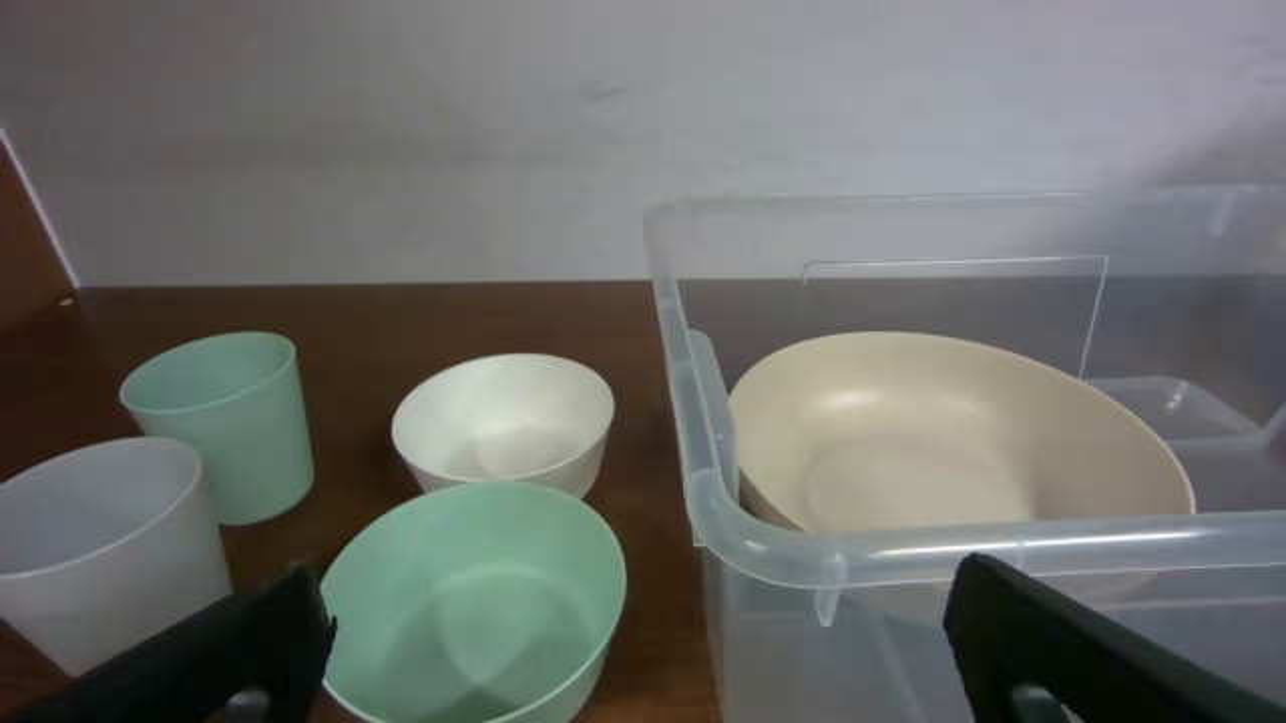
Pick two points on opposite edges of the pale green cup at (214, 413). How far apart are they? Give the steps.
Real size ≈ 9.9 cm
Endpoints: (202, 340), (232, 522)
Size in the image = √((232 − 202)² + (522 − 340)²) = 184 px
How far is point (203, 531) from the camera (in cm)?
25.6
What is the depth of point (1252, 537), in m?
0.155
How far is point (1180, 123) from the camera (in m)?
0.557
